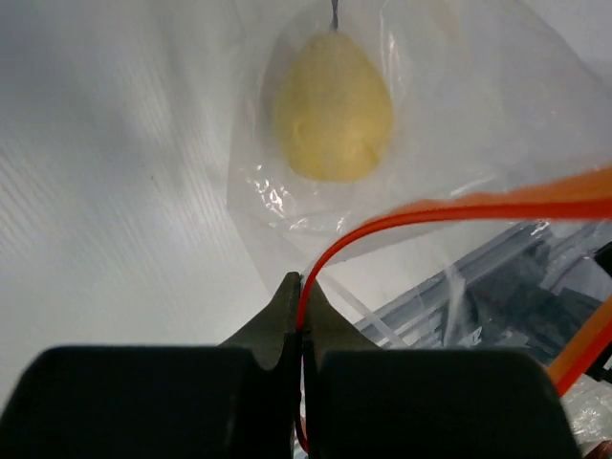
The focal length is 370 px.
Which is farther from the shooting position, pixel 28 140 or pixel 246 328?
pixel 28 140

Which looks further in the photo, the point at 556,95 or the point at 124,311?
the point at 556,95

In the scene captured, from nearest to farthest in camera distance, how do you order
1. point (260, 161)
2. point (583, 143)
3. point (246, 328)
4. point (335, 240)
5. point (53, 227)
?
1. point (246, 328)
2. point (53, 227)
3. point (260, 161)
4. point (335, 240)
5. point (583, 143)

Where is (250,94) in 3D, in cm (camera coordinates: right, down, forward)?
(-3.8, -9.3, 24.9)

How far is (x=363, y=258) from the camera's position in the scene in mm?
358

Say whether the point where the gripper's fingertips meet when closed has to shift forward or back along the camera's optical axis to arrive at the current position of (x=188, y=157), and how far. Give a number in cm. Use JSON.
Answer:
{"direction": "forward", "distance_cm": 9.5}

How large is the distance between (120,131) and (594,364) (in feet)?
1.564

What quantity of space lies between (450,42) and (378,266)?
0.690 feet

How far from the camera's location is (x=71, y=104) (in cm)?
20.3

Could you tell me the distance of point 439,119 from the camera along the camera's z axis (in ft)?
1.116

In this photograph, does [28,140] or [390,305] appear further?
[390,305]

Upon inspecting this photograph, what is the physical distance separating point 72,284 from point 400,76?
28.5 centimetres

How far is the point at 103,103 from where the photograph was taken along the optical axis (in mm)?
211

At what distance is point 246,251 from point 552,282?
499 mm

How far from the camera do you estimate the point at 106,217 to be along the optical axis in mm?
233

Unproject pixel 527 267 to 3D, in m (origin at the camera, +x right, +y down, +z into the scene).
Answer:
(0.305, 0.048, 0.513)

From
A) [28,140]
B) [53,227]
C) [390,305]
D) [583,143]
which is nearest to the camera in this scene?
[28,140]

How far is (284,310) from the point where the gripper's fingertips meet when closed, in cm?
4.8

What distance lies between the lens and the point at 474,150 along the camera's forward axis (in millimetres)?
380

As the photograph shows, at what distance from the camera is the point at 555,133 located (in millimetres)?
441

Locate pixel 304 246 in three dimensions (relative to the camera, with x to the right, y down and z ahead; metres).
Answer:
(-0.002, 0.011, 0.317)

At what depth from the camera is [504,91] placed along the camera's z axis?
370mm

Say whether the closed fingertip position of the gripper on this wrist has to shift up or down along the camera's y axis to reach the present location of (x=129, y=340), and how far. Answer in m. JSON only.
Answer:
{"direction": "down", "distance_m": 0.060}

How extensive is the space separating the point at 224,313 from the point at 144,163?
133 millimetres

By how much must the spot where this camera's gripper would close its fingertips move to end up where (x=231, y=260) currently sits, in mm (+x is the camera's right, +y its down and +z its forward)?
(-56, 2, 139)

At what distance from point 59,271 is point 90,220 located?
3.8 cm

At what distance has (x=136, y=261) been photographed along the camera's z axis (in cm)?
25.2
